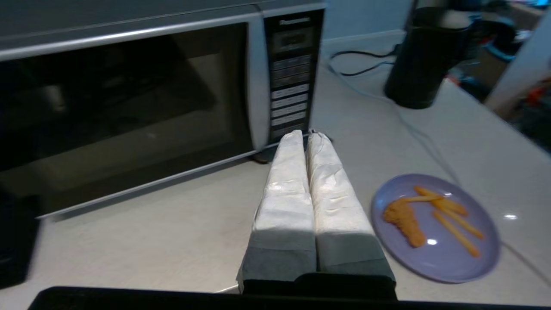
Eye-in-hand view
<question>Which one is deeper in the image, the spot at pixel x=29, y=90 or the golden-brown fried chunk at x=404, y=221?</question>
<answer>golden-brown fried chunk at x=404, y=221</answer>
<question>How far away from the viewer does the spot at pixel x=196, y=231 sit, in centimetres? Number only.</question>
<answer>45.3</answer>
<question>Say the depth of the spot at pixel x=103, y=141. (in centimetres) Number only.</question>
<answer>39.2</answer>
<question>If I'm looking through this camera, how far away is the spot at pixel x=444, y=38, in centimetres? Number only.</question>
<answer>57.7</answer>
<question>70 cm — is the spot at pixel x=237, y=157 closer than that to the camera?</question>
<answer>yes</answer>
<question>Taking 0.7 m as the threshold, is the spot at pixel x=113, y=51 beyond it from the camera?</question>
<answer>no</answer>
